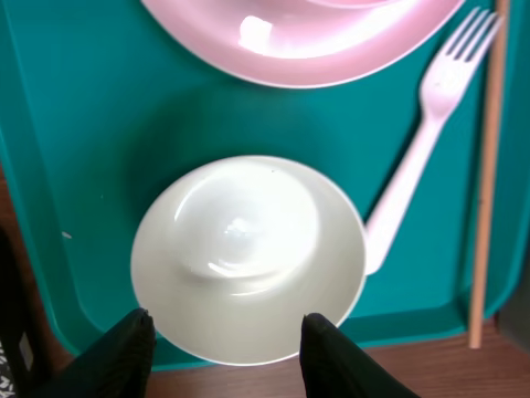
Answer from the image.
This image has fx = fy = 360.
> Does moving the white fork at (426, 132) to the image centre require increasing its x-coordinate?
No
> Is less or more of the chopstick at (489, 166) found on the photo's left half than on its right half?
Less
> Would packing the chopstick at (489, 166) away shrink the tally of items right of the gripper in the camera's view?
Yes
